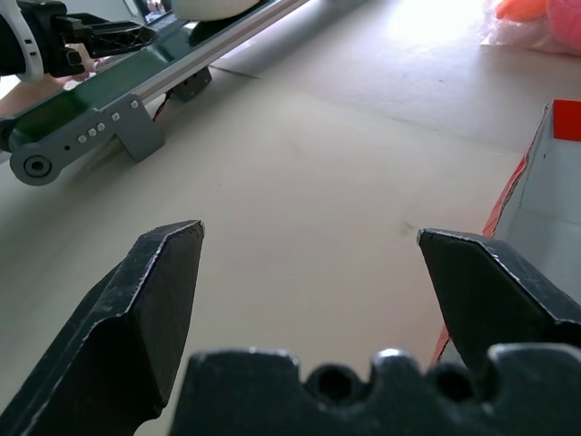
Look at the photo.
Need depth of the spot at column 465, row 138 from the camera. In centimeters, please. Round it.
29
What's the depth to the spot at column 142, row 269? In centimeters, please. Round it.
7
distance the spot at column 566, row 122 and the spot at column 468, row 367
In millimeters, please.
170
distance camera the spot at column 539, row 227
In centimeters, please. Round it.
21
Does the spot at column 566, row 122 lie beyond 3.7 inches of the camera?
Yes
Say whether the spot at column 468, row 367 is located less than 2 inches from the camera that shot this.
No
